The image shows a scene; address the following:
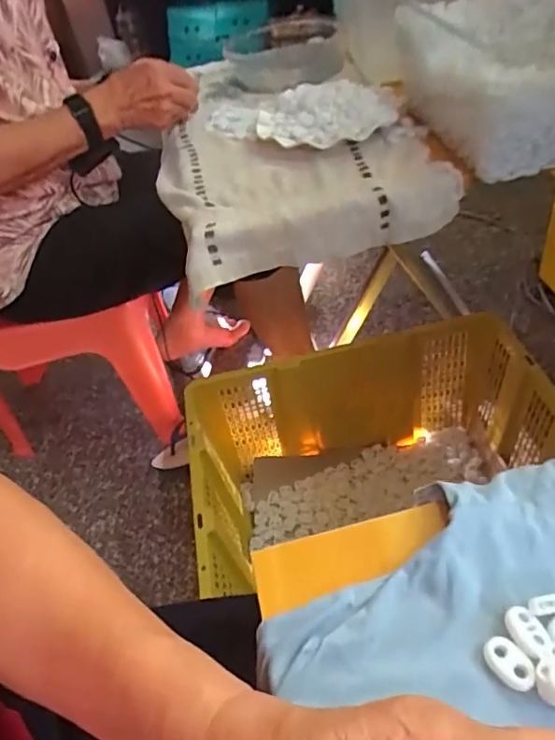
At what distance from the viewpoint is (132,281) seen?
3.311 feet

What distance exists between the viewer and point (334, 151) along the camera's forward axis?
2.243ft

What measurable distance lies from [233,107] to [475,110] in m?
0.366

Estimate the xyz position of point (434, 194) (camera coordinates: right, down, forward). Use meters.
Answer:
(0.178, -0.198, 0.629)

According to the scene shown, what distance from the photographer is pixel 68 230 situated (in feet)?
3.241

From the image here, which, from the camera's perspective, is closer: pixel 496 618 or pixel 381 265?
pixel 496 618

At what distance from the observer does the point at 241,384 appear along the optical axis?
0.814m

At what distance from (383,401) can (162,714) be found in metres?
0.734

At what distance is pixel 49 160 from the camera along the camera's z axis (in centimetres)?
73.4

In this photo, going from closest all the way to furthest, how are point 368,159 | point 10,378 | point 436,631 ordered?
point 436,631 < point 368,159 < point 10,378

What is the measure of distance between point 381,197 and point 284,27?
101.3 centimetres

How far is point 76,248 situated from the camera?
99.9cm

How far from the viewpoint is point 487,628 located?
25.5cm

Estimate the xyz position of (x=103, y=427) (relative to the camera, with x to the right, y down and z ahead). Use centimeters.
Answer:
(-34.9, 11.5, 111.7)

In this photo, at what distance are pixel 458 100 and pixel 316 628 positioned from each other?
0.613 metres

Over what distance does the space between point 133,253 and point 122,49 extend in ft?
5.992

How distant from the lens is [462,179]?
63.2 cm

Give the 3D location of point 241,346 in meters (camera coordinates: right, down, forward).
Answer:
(-0.077, -0.051, 1.194)

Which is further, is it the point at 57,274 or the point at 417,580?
the point at 57,274

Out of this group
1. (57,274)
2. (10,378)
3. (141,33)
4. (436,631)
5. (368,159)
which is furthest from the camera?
(141,33)

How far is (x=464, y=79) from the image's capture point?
587 mm

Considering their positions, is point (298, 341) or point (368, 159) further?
point (298, 341)

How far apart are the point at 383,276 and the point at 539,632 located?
0.712 m
